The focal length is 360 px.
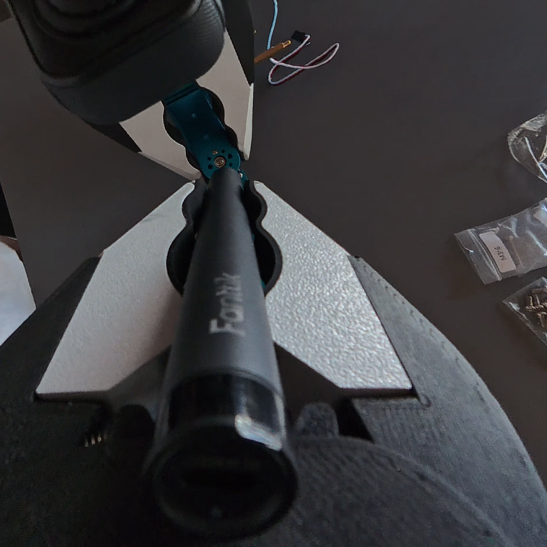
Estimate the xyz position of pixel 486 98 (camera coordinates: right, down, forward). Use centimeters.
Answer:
(17.3, -14.6, 29.9)

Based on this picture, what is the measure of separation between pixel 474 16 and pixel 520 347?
0.914 ft

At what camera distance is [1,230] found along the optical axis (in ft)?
2.98

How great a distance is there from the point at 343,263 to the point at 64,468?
71 millimetres

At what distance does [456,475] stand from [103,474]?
0.167ft

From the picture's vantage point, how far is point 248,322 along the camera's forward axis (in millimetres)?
67

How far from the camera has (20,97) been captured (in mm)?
297

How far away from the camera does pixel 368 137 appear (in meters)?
0.29

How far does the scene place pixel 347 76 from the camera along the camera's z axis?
303mm

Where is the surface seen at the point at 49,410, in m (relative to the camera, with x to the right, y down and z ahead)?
(-0.038, 0.023, 0.061)

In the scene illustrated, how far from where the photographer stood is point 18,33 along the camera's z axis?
30.8cm

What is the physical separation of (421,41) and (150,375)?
0.36 m

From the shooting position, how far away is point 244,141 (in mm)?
214

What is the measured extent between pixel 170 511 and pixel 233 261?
0.153ft

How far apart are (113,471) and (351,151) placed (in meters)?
0.29

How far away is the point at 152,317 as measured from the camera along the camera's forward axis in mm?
78

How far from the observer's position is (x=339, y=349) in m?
0.08

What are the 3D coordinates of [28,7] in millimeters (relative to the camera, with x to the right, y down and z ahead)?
(-54, -58, 65)
